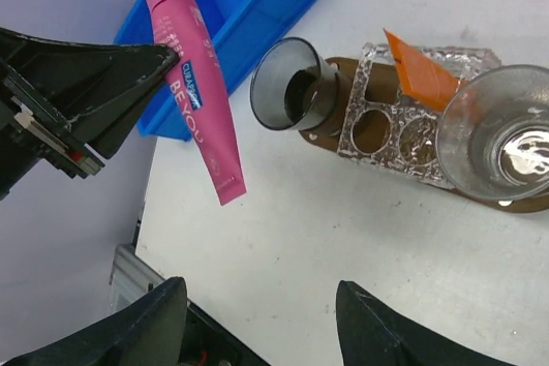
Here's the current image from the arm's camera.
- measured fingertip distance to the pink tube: 0.15 m
